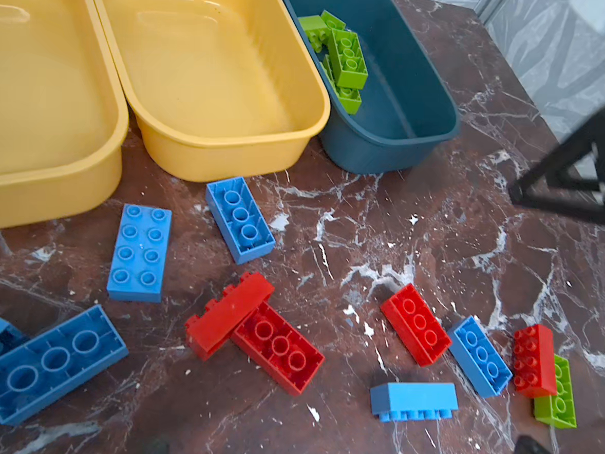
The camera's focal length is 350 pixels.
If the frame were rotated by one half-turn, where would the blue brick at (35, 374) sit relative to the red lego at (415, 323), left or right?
Right
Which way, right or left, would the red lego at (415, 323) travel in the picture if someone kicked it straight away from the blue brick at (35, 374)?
Right
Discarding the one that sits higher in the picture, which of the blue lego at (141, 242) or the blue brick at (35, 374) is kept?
The blue brick
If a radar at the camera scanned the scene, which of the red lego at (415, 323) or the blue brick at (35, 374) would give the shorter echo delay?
The blue brick
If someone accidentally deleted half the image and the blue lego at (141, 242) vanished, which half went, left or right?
Left
